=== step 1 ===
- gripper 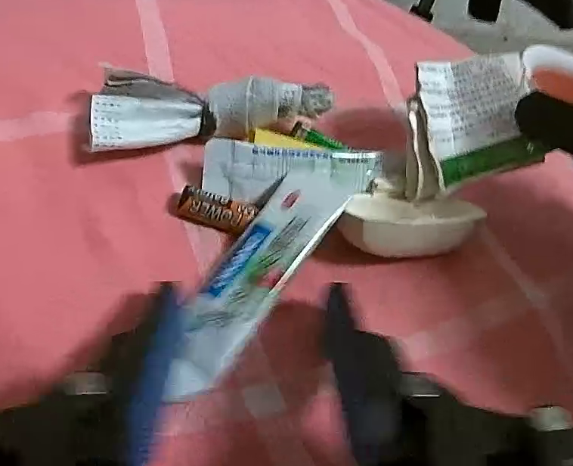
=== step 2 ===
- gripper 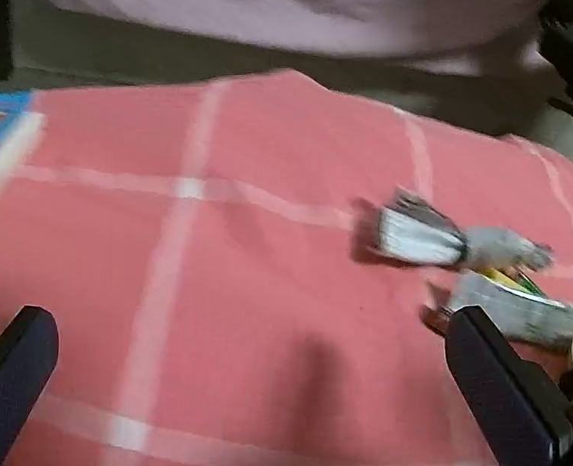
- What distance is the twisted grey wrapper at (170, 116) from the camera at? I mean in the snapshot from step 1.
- From the look of it, the twisted grey wrapper at (170, 116) is 14.3 centimeters from the camera.
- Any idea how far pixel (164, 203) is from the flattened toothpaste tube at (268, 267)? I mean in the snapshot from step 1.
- The direct distance between pixel (164, 203) and the flattened toothpaste tube at (268, 267) works out to 3.9 centimeters.
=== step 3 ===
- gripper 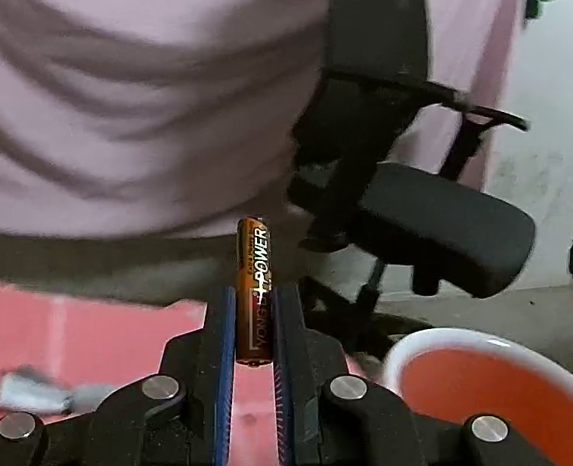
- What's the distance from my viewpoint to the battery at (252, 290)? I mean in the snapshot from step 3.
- The battery at (252, 290) sits 11.8 centimeters from the camera.
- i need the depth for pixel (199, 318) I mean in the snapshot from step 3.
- Relative to the camera, pixel (199, 318) sits at a depth of 33.5 centimeters.
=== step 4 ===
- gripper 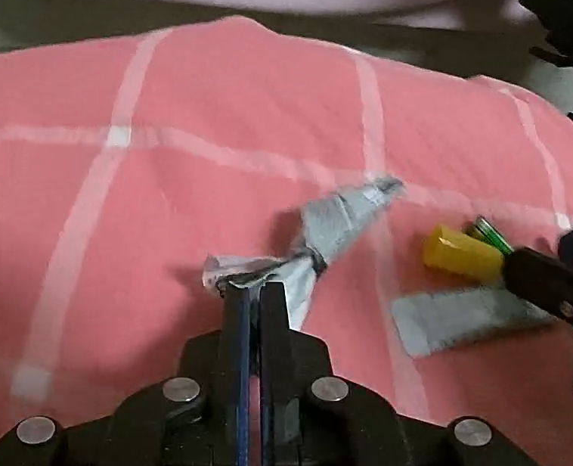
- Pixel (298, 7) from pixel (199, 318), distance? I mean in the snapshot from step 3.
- From pixel (298, 7) to pixel (199, 318) it is 81.4 centimeters.
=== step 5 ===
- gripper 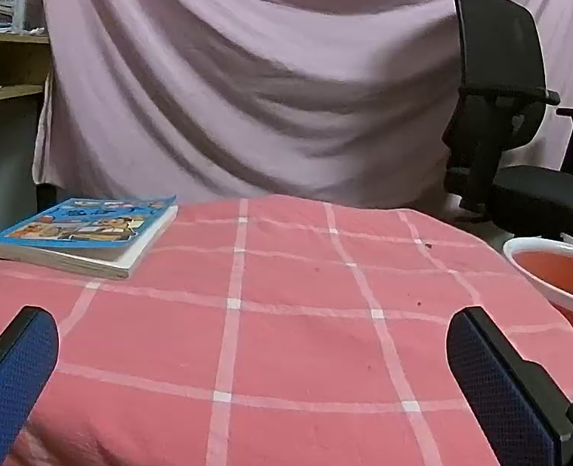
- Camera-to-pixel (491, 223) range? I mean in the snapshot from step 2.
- In camera coordinates, pixel (491, 223) has a depth of 21.1 centimeters.
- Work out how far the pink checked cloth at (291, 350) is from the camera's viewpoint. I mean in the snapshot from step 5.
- From the look of it, the pink checked cloth at (291, 350) is 29.1 centimeters from the camera.
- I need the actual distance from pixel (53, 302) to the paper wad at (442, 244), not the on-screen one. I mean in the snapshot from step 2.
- Measured point to point, pixel (53, 302) and the paper wad at (442, 244) are 14.5 centimeters apart.
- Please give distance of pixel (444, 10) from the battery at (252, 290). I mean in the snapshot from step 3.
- A straight line from pixel (444, 10) to the battery at (252, 290) would be 120.1 centimeters long.
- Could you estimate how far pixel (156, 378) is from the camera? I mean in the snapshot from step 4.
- Pixel (156, 378) has a depth from the camera of 11.3 centimeters.
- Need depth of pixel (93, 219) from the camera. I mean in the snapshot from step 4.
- The depth of pixel (93, 219) is 13.9 centimeters.
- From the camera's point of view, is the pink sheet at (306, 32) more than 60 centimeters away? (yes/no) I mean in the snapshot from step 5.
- yes
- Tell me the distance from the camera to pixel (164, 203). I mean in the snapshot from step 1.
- Measured from the camera, pixel (164, 203) is 13.8 centimeters away.
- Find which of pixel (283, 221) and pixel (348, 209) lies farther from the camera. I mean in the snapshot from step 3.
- Between pixel (348, 209) and pixel (283, 221), the one that lies farther from the camera is pixel (283, 221).
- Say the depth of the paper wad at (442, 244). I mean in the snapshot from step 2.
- The range from the camera to the paper wad at (442, 244) is 18.1 centimeters.
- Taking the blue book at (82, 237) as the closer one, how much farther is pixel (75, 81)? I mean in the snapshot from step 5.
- The depth gap between the blue book at (82, 237) and the farther pixel (75, 81) is 69.0 centimeters.
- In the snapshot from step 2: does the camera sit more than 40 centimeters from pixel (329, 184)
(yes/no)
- no
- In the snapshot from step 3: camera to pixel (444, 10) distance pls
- Pixel (444, 10) appears at a camera distance of 107.3 centimeters.
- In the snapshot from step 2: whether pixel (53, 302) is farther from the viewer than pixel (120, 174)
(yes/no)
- no
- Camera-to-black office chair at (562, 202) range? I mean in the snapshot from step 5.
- In camera coordinates, the black office chair at (562, 202) has a depth of 80.3 centimeters.
